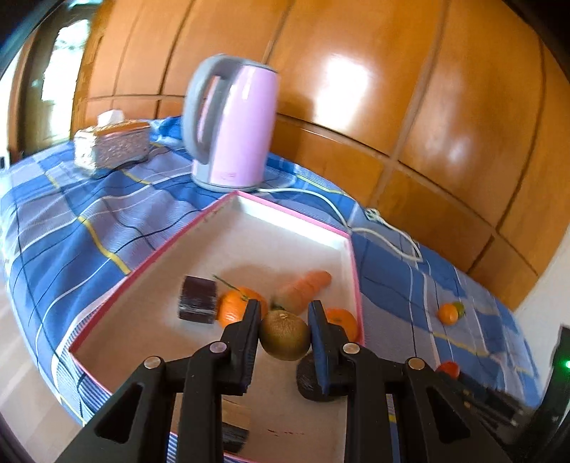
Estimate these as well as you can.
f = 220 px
Point (409, 183): less than 20 cm from camera? Reply YES or NO. Answer: NO
Check whether the distance from the camera to the pink-rimmed white tray at pixel (171, 242) exceeds 9 cm. Reply YES or NO. Answer: YES
What distance separates the pale pink kettle at pixel (234, 120) from the camera? Answer: 30.2 cm
Quick one: depth of point (358, 248)? Answer: 34.2 cm
Quick one: depth of point (338, 431)? Answer: 11.4 cm
Can you tell if point (451, 208) is closer to the camera than point (260, 425)? Reply YES or NO. Answer: NO
Camera-to-point (274, 138) range? Answer: 51.5 cm
